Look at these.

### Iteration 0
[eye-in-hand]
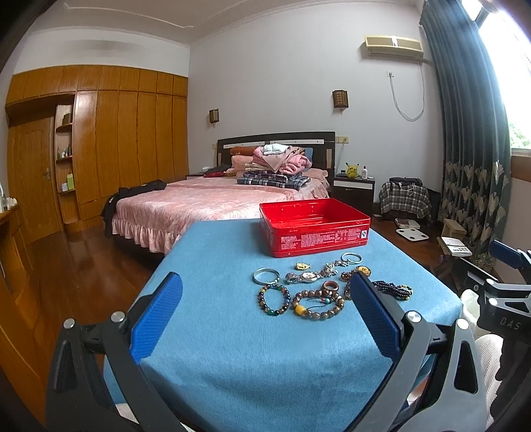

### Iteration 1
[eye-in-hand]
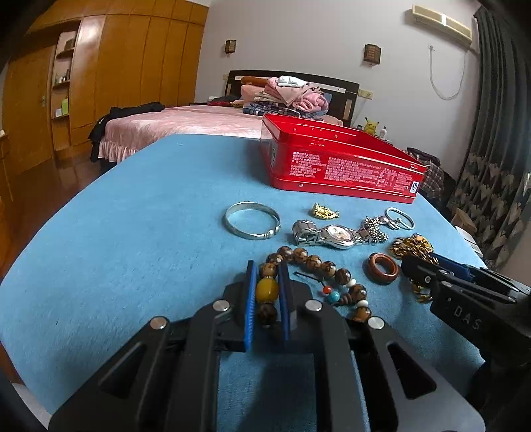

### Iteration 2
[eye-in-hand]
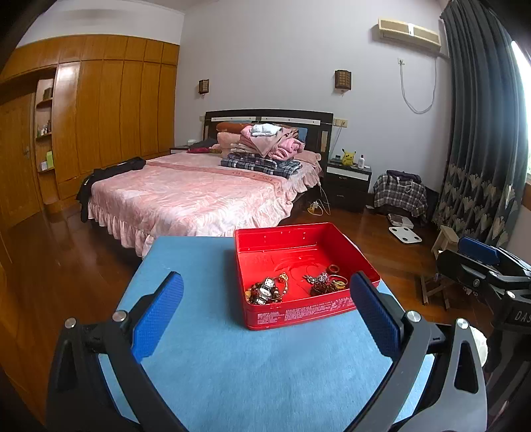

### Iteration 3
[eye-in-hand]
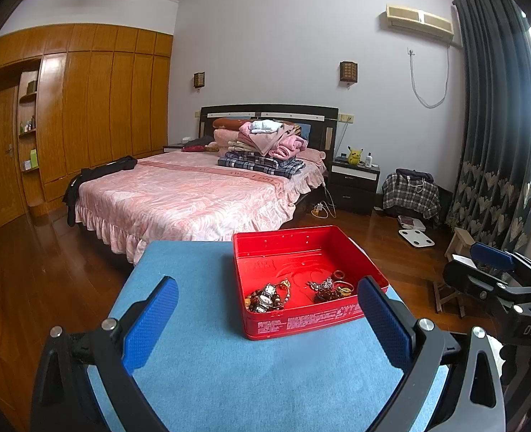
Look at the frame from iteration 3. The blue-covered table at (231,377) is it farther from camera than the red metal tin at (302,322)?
No
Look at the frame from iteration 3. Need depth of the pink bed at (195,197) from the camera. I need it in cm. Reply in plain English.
About 98.4 centimeters from the camera.
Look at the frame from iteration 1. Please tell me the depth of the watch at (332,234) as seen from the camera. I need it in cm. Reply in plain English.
I'd say 16.7 centimeters.
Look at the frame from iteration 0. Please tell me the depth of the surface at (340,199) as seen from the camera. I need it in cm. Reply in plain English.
It's roughly 223.1 centimeters from the lens.
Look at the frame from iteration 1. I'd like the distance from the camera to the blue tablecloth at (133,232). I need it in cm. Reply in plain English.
Approximately 14.1 centimeters.
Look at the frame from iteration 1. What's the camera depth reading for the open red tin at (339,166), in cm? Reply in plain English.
Roughly 23.0 centimeters from the viewpoint.
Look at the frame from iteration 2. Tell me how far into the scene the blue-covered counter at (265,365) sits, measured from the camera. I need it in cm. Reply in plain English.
It's about 24.1 centimeters away.
